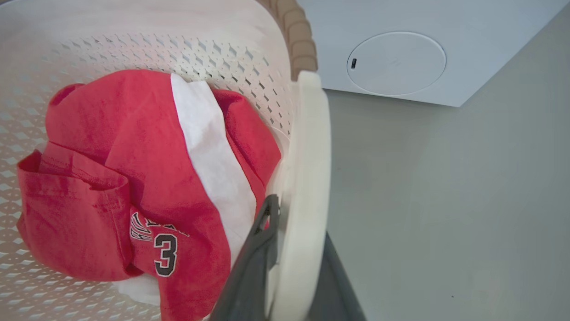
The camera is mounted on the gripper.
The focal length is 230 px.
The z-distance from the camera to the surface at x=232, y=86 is 179 mm.
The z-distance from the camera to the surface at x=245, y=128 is 185 mm.
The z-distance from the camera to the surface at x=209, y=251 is 184 mm.
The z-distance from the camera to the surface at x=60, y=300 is 159 mm.
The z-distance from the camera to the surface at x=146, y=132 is 179 mm.
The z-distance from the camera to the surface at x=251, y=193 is 190 mm.
